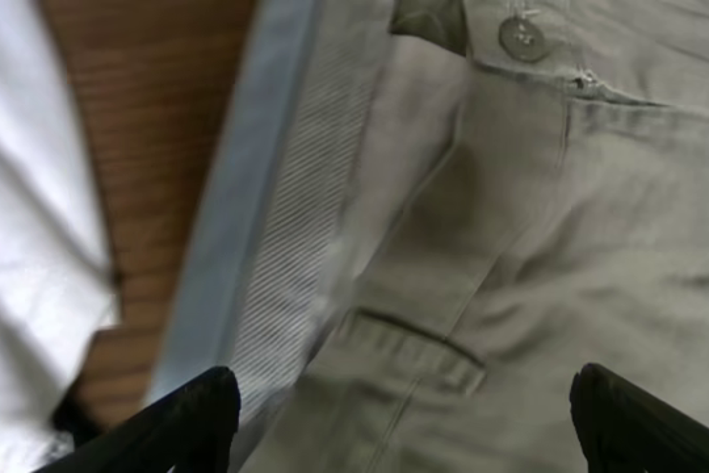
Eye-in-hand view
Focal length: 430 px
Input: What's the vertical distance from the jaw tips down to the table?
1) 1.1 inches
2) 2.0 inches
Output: 2
